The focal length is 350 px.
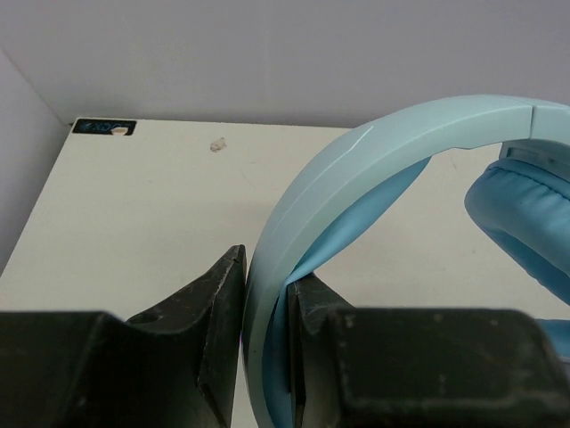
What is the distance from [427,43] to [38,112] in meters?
0.609

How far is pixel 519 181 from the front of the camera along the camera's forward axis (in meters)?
0.132

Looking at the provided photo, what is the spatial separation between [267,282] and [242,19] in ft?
1.444

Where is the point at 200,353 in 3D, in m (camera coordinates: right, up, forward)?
(-0.015, -0.027, 0.070)

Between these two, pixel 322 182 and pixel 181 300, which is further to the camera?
pixel 322 182

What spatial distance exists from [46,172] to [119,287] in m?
0.278

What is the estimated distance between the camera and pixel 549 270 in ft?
0.460

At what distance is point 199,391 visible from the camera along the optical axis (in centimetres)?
7.0

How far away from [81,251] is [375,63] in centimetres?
49.3

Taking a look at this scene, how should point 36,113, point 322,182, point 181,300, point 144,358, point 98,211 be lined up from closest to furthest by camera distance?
point 144,358 < point 181,300 < point 322,182 < point 98,211 < point 36,113

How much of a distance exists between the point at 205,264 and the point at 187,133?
242 mm

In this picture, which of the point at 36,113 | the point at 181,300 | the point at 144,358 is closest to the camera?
the point at 144,358

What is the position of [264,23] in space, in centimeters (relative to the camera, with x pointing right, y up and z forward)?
(-1.7, 25.2, 45.2)

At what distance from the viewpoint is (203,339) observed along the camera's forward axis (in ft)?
0.233

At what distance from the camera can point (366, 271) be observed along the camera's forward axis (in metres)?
0.465

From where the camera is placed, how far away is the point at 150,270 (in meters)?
0.477

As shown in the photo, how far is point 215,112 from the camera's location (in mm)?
597

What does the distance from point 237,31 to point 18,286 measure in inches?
17.95

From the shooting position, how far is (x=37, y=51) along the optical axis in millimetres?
506

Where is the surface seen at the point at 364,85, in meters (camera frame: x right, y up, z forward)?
(0.129, 0.198, 0.521)

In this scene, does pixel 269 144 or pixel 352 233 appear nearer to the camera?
pixel 352 233

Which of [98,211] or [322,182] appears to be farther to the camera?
[98,211]

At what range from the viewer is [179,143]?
583 millimetres
